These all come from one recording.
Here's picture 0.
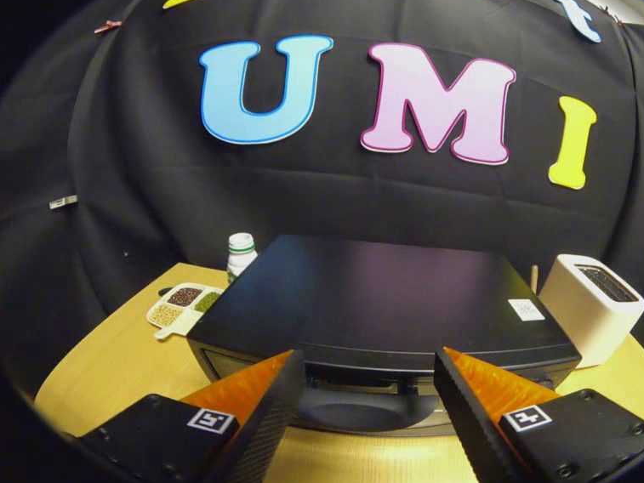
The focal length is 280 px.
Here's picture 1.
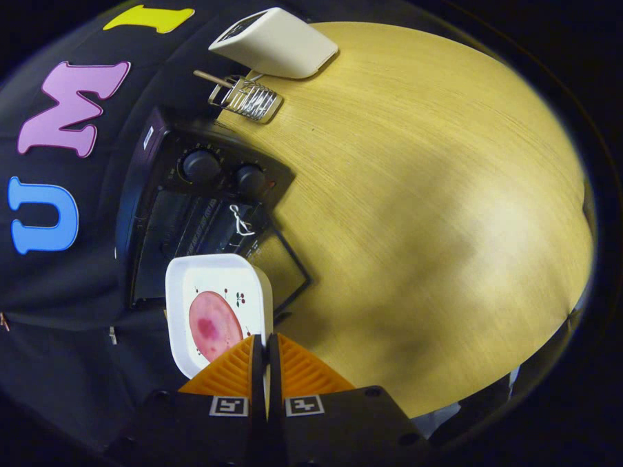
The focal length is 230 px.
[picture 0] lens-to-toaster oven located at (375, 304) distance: 22.9 cm.
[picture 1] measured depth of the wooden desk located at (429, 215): 22.0 cm.
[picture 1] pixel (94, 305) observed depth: 60.9 cm.
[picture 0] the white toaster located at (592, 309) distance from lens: 26.0 cm.
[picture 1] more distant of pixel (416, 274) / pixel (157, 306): Pixel (157, 306).
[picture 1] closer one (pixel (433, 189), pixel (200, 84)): Pixel (433, 189).
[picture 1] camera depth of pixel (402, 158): 23.6 cm.
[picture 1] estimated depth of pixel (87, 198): 45.3 cm.
